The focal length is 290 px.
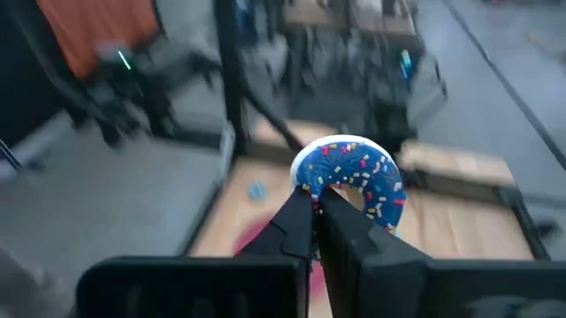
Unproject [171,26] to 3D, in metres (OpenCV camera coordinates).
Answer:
(-1.311, -1.547, 3.329)

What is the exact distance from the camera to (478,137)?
7.238 ft

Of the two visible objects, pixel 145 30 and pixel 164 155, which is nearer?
pixel 164 155

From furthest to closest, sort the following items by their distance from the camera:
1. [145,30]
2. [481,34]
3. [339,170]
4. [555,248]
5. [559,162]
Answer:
[481,34], [145,30], [559,162], [555,248], [339,170]

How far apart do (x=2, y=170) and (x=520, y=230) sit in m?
2.554

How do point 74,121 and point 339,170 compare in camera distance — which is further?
point 74,121

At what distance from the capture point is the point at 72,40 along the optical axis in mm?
1952

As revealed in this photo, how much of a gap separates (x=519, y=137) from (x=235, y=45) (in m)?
2.557

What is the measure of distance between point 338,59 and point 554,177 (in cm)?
175.2

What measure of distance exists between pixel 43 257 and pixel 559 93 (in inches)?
167.32

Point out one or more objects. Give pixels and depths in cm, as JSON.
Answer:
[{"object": "donut", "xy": [354, 163], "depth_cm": 10.5}]

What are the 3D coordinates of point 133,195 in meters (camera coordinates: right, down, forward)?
(-0.877, 0.227, 1.662)

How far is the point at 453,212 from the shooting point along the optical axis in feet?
2.291

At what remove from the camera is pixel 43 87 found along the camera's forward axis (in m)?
1.921

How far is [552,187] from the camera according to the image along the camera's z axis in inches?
71.88

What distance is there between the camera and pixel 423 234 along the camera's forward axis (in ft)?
2.134

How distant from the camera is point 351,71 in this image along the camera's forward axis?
233.0 centimetres

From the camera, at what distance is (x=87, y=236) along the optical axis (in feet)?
4.797
